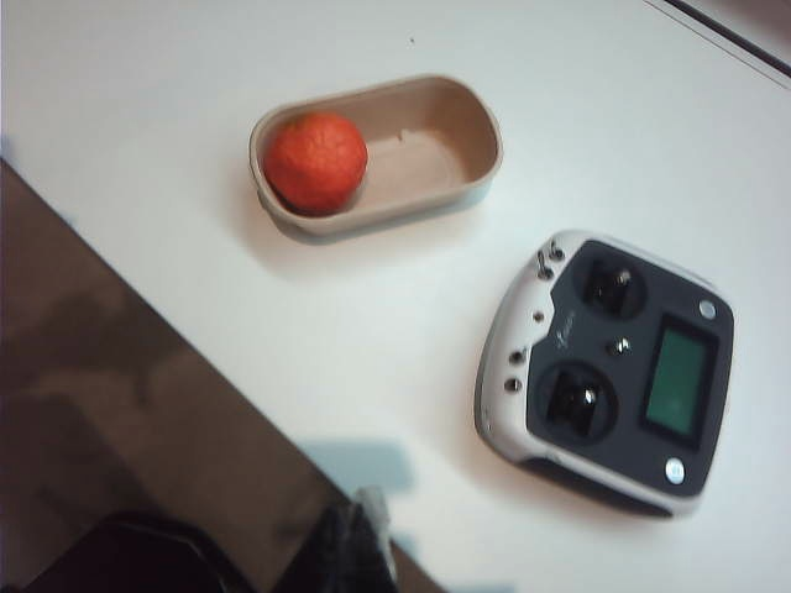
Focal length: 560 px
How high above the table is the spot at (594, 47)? It's 0.0 cm up.
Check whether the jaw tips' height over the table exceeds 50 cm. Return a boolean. false
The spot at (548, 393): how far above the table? Its height is 5.8 cm.
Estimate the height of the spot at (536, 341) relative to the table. Its height is 5.9 cm.
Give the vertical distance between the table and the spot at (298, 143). Its height is 7.0 cm.
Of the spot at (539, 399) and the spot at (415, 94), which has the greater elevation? The spot at (539, 399) is higher.
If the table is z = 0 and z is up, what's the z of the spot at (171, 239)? It's 0.0 cm up.
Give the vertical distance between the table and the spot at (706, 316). It's 4.6 cm up.
